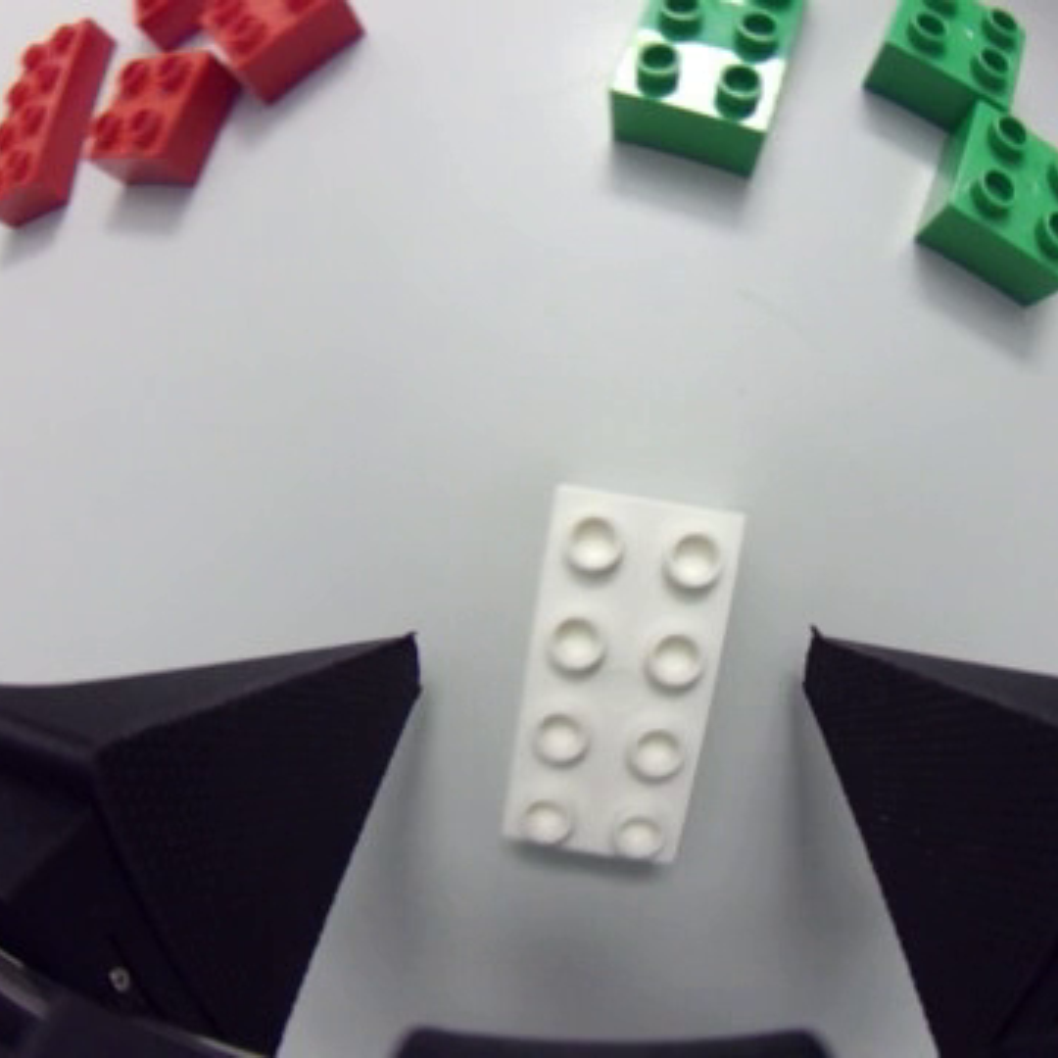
Looking at the picture, what's the actual width of the white brick at (636, 733)? Answer in a sentence.
Width-wise, the white brick at (636, 733) comes in at 3.1 centimetres.
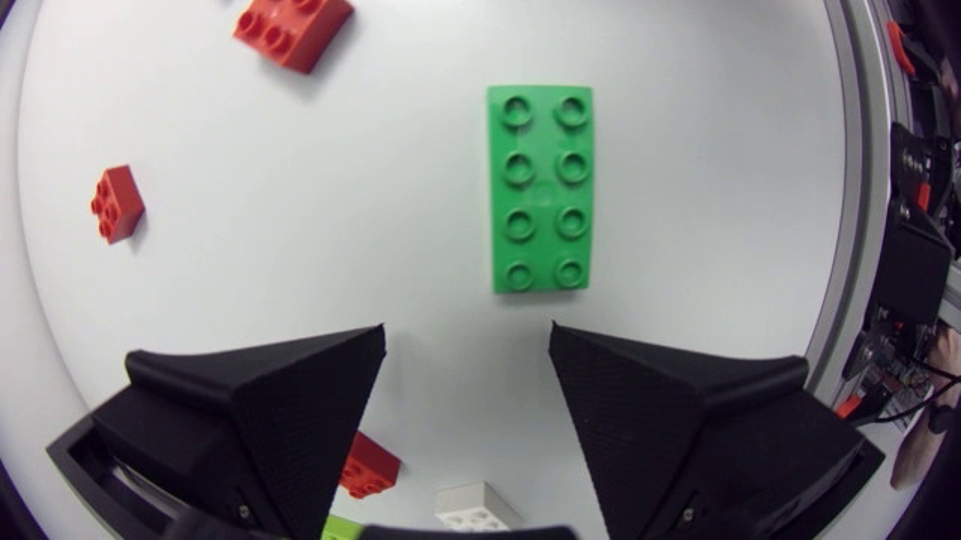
Looking at the picture, what's the actual width of the green two-by-four plastic brick at (542, 188)? Answer in a sentence.
Width-wise, the green two-by-four plastic brick at (542, 188) comes in at 3.1 centimetres.
